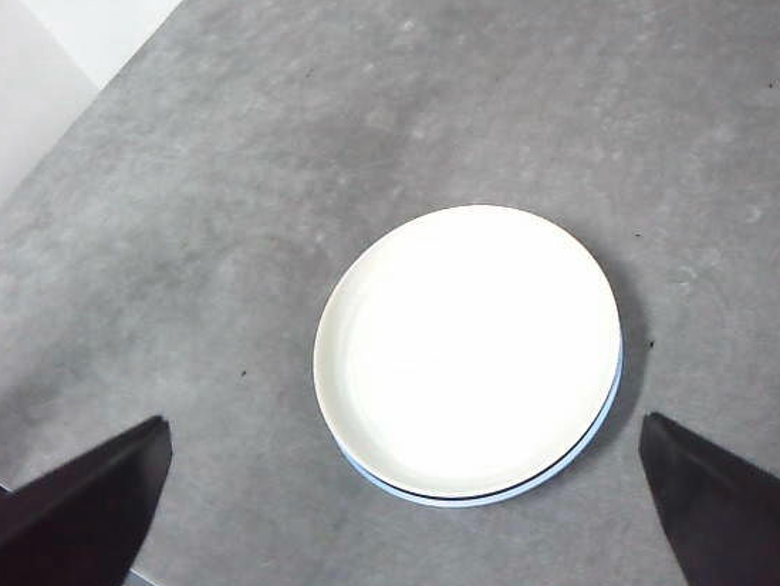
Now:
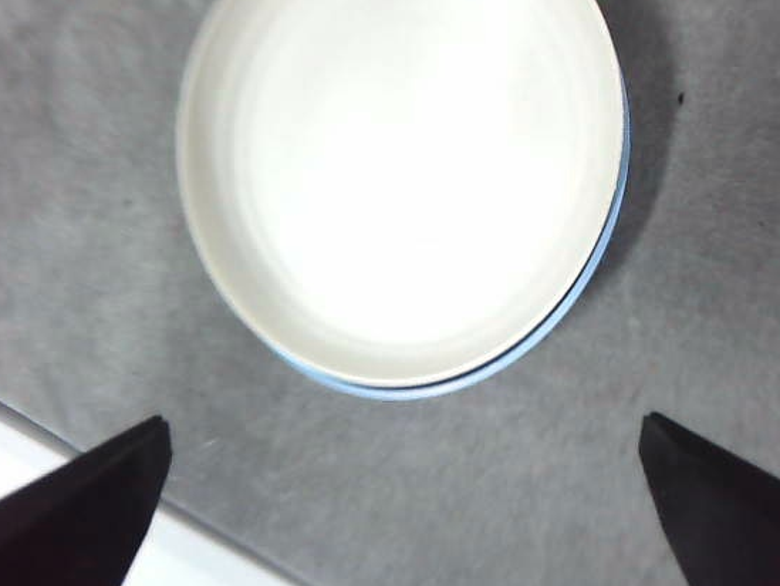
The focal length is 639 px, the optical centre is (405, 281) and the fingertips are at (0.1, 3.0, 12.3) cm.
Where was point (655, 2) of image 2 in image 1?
[636, 291]
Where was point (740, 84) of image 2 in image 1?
[687, 340]
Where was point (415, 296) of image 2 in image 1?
[462, 445]
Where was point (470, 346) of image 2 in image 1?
[503, 479]
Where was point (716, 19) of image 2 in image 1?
[671, 304]
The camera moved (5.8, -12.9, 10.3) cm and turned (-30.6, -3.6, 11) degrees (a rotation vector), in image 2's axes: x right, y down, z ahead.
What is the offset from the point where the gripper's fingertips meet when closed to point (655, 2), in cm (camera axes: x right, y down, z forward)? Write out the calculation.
Match in image 1: (636, 291)
Lens distortion: small
With the camera's turn undone = (636, 291) rotated by (30.6, 3.6, -11) degrees = (688, -150)
Shift in y = -150 - 2 = -152 px
Pixels from centre = -150 - 281 = -431 px
Depth = (focal length * move down - pixels from centre * move ahead) / shift = (639 * (-12.9) - (-431) * 10.3) / (-152) = (-8243.1 - (-4439.3)) / (-152) = -3803.8 / (-152) = 25.0 cm
Right of the camera = (x - centre x) * depth / focal length = (655 - 405) * 25.0 / 639 = 9.8 cm
Down from the camera = (y - centre y) * depth / focal length = (2 - 281) * 25.0 / 639 = -10.9 cm
Offset = (right, down, depth) - fingertips = (9.8, -10.9, 25.0) - (0.1, 3.0, 12.3) = (9.7, -13.9, 12.7) cm
Between the fingers? no
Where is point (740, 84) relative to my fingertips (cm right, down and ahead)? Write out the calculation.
Match in image 1: (687, 340)
Lens distortion: small
With the camera's turn undone = (687, 340) rotated by (30.6, 3.6, -11) degrees = (748, -97)
Shift in y = -97 - 84 = -181 px
Pixels from centre = -97 - 281 = -378 px
Depth = (focal length * move down - pixels from centre * move ahead) / shift = (639 * (-12.9) - (-378) * 10.3) / (-181) = (-8243.1 - (-3893.4)) / (-181) = -4349.7 / (-181) = 24.0 cm
Right of the camera = (x - centre x) * depth / focal length = (740 - 405) * 24.0 / 639 = 12.6 cm
Down from the camera = (y - centre y) * depth / focal length = (84 - 281) * 24.0 / 639 = -7.4 cm
Offset = (right, down, depth) - fingertips = (12.6, -7.4, 24.0) - (0.1, 3.0, 12.3) = (12.5, -10.4, 11.7) cm
Between the fingers? no
